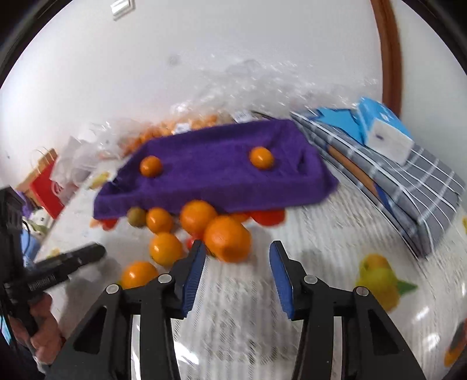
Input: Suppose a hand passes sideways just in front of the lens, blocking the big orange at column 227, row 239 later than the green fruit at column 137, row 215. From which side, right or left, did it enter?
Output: left
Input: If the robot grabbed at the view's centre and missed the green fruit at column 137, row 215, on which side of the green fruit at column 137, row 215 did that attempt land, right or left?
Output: right
